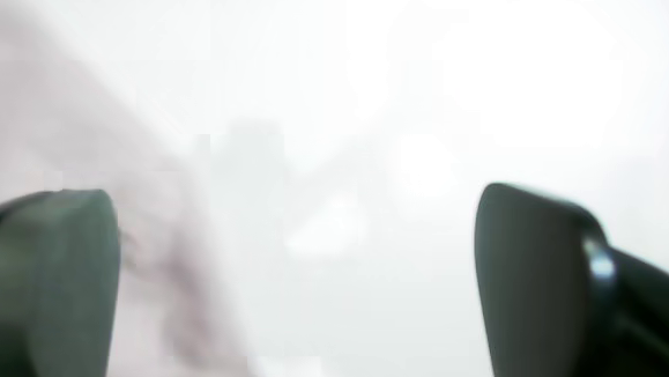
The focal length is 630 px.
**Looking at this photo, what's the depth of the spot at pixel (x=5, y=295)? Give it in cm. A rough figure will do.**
7

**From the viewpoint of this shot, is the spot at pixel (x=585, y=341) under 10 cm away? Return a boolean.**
True

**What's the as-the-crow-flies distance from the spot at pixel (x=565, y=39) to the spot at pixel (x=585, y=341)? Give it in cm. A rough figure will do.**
17

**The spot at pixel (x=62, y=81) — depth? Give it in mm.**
212

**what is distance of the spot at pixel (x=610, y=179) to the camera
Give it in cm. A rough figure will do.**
22

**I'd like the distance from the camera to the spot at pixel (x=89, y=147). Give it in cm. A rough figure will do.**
21

